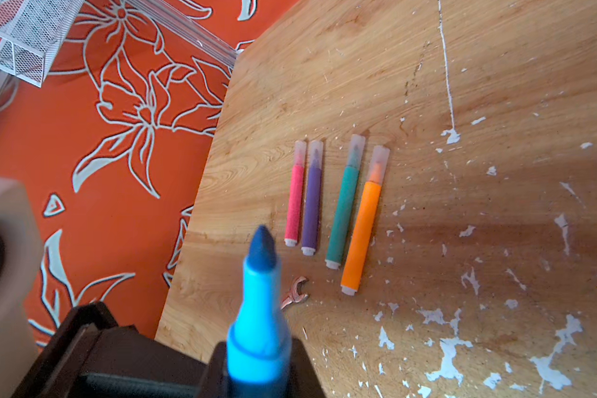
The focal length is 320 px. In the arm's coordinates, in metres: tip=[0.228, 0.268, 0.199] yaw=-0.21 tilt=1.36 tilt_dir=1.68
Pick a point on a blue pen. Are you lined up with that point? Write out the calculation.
Blue pen: at (261, 292)
Where the gripper would land if it went straight down: (255, 355)
Offset right in the image: about 0.034 m
Offset up in the image: about 0.001 m
Image right, in the arm's axes = (cos(yaw), sin(yaw)) = (cos(-0.21), sin(-0.21)) = (0.978, -0.208)
Image up, in the arm's axes = (-sin(yaw), cos(yaw)) = (0.208, 0.978)
Move = offset right * image right + offset up * image up = 0.034 * (0.978, -0.208) + 0.001 * (0.208, 0.978) = (0.033, -0.006) m
Goal = tip + move = (0.228, 0.268) + (0.033, -0.006) = (0.261, 0.262) m
Distance to move = sqrt(0.033^2 + (-0.006)^2) = 0.034 m
Lined up (within 0.02 m)? 0.034 >= 0.02, so no
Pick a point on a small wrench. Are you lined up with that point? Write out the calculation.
Small wrench: at (294, 292)
Where the gripper would land if it went straight down: (255, 355)
Offset right in the image: about -0.176 m (as if seen from straight overhead; perspective puts the point's pixel right of the landing spot)
Offset up in the image: about 0.117 m
Image right, in the arm's axes = (cos(yaw), sin(yaw)) = (cos(-0.21), sin(-0.21)) = (0.978, -0.208)
Image up, in the arm's axes = (-sin(yaw), cos(yaw)) = (0.208, 0.978)
Move = offset right * image right + offset up * image up = -0.176 * (0.978, -0.208) + 0.117 * (0.208, 0.978) = (-0.148, 0.151) m
Goal = tip + move = (0.228, 0.268) + (-0.148, 0.151) = (0.080, 0.419) m
Distance to move = sqrt((-0.148)^2 + 0.151^2) = 0.211 m
Lined up (within 0.02 m)? 0.211 >= 0.02, so no
